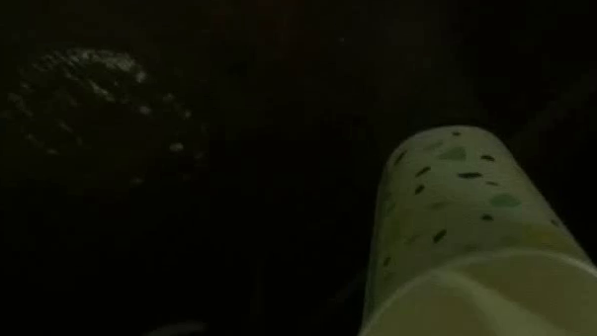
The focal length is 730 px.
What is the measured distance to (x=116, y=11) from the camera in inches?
10.27

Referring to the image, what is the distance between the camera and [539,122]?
1.011 feet

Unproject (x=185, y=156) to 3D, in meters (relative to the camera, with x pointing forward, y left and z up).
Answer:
(0.302, 0.047, 0.005)

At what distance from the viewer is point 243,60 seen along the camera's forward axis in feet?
0.91

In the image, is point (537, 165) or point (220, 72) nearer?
point (220, 72)

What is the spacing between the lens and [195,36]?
10.62 inches

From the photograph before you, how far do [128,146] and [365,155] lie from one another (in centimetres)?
9.8

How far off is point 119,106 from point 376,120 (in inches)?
4.05

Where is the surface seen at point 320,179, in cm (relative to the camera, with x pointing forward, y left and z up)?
(31.6, -1.0, -0.5)

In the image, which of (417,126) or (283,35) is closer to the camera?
(283,35)

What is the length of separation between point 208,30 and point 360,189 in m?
0.10

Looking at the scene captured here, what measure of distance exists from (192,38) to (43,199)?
9.8 centimetres

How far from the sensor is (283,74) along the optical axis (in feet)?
0.93

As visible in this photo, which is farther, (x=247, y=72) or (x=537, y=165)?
(x=537, y=165)

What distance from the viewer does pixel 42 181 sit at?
0.990 feet

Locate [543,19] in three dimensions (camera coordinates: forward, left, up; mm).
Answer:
(280, -95, 58)

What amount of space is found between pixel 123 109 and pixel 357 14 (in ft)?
0.32

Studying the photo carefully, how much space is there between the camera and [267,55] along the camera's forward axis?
0.912 feet

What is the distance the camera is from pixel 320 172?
0.31 m

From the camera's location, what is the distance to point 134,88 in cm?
28.0

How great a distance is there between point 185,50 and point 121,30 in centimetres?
2.4
